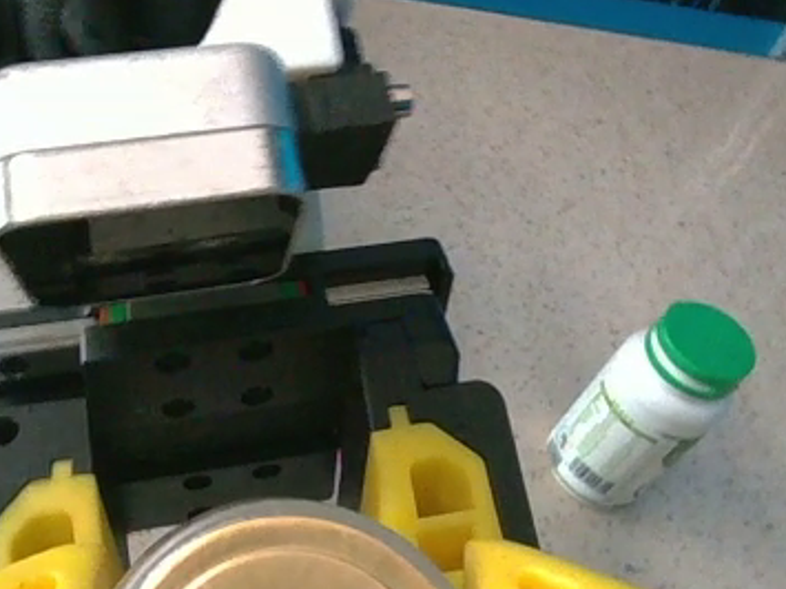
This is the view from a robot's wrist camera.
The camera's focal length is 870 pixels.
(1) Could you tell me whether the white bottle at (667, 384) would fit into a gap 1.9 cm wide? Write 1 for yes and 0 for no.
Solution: 0
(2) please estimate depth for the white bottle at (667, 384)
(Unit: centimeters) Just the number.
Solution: 34.7
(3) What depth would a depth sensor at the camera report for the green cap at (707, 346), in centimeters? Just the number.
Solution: 34.4
